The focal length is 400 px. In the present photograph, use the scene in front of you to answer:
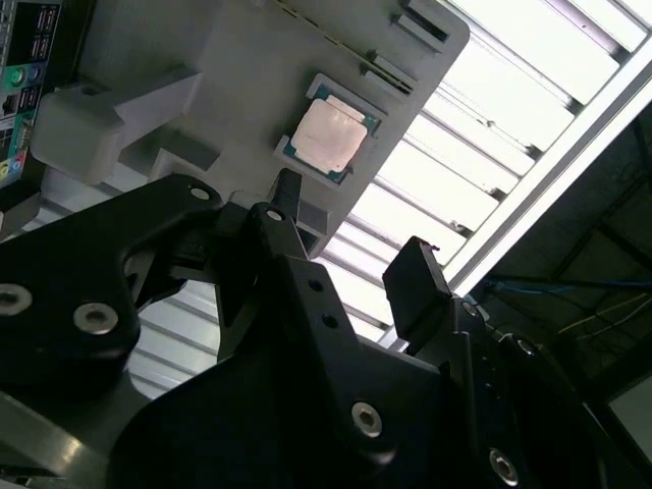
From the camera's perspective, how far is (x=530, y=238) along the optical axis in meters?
1.257

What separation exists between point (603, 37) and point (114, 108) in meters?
0.302

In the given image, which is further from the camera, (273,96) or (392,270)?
(273,96)

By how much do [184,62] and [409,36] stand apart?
150mm

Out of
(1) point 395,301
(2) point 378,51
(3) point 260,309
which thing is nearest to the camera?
(3) point 260,309

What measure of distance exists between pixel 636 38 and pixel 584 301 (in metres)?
1.307

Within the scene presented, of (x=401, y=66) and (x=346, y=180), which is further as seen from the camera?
(x=346, y=180)

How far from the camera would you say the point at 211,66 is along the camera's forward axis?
0.889 feet

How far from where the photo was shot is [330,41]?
0.261m

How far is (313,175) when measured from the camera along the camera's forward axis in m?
0.295

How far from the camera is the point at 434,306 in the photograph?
12.6 cm

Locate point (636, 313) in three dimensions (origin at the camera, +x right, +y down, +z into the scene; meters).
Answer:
(1.067, 0.242, 1.364)

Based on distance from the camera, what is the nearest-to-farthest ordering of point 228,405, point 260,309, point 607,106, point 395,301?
point 228,405 → point 260,309 → point 395,301 → point 607,106

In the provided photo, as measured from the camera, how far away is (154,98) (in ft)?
0.688

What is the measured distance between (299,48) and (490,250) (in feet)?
0.728

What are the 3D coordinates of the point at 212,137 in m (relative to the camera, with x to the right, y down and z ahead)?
(-0.082, -0.077, 0.294)

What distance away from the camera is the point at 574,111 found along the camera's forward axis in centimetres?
28.9

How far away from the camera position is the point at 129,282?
0.084 meters

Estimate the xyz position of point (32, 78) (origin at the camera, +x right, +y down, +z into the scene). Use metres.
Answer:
(-0.187, -0.105, 0.255)

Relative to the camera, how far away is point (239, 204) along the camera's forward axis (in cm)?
11.9

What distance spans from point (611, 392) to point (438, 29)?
134.9 centimetres

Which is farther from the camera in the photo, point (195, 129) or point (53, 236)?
point (195, 129)

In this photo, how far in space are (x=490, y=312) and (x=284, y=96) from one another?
4.200 ft
